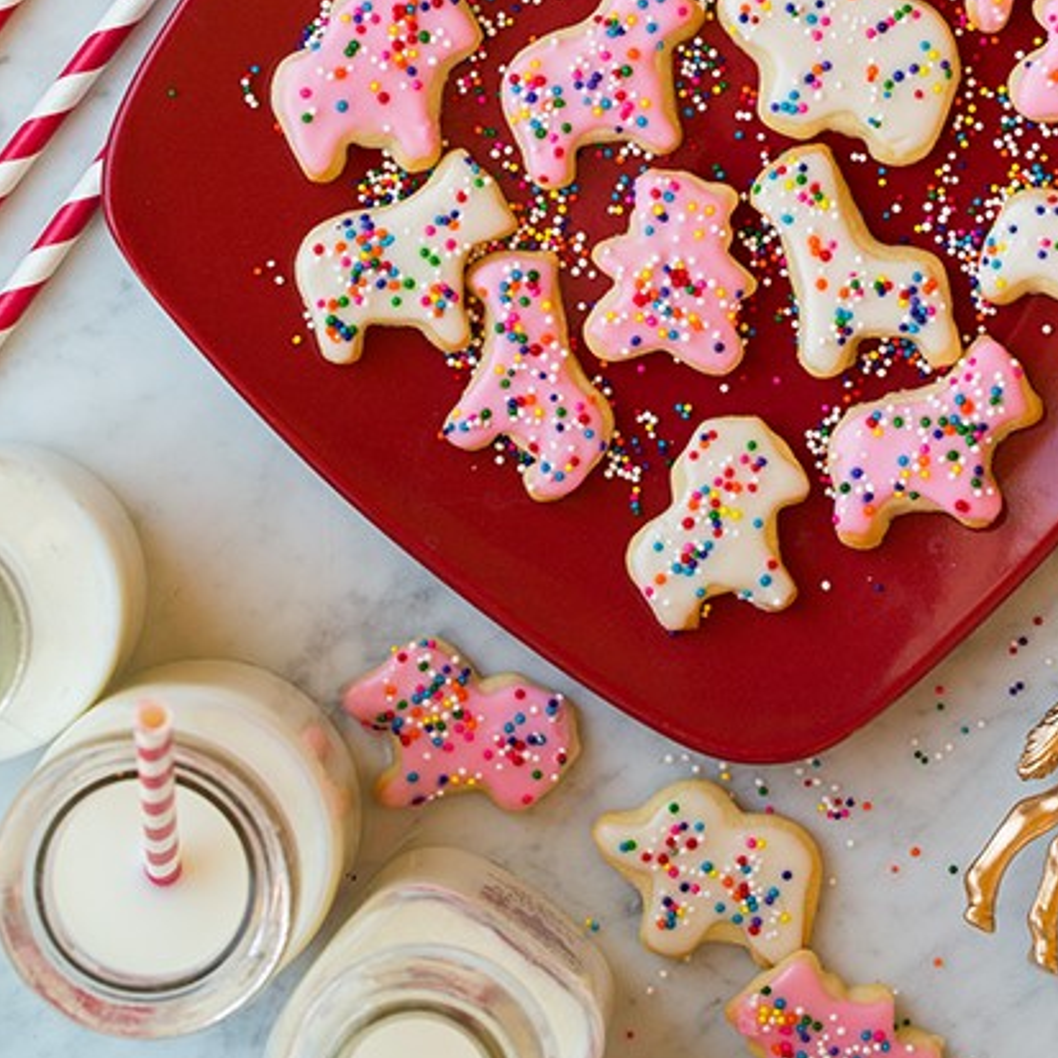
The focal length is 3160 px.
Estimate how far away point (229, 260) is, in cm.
67.7
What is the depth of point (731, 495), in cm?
67.7
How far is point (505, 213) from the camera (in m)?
0.679
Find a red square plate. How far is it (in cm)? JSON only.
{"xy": [406, 388], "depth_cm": 68.3}
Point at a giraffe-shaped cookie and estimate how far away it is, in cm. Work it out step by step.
Pixel: (531, 380)
Edges: (503, 254), (554, 498)
Size in the image = √((554 − 503)² + (498 − 254)²) = 249 px
Physical size ≈ 5.3 cm
Distance from the camera = focal length × physical size / size in the image = 3160 × 5.3 / 249 = 67.3 cm
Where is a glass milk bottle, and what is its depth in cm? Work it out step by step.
Pixel: (447, 984)
Edges: (288, 1002), (605, 967)
Size in the image = √((605 − 288)² + (1002 − 967)²) = 319 px
Physical size ≈ 6.6 cm
Distance from the camera = focal length × physical size / size in the image = 3160 × 6.6 / 319 = 65.4 cm
